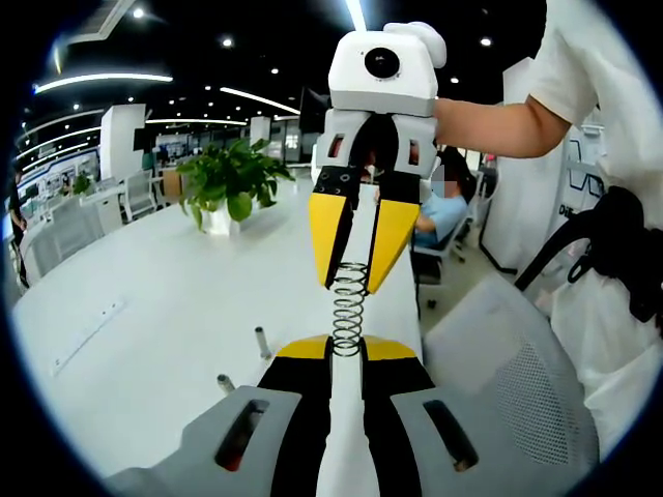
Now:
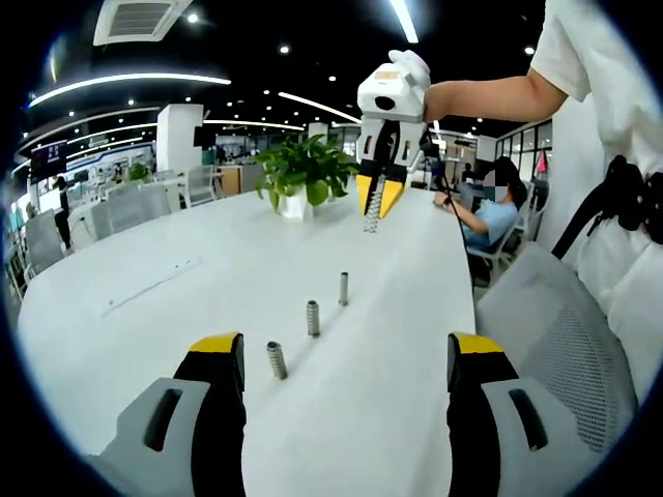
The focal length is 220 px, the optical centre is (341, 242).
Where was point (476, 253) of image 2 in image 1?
[422, 251]
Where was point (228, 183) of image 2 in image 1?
[169, 187]
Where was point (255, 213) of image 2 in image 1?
[181, 231]
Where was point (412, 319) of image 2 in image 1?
[347, 370]
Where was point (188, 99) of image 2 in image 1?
[130, 100]
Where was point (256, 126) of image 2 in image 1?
[198, 123]
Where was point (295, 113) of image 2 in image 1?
[237, 108]
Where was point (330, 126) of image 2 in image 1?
[273, 120]
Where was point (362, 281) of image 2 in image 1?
[287, 321]
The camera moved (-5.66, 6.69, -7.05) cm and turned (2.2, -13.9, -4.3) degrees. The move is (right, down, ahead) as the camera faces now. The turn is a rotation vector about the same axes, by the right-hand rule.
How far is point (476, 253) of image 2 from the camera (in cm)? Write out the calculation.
Same point in image 1: (422, 251)
Lens distortion: too large to triangulate
Depth by eye ≈ 98.8 cm
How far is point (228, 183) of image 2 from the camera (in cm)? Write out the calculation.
Same point in image 1: (169, 187)
Lens distortion: too large to triangulate
Depth by eye ≈ 445.5 cm
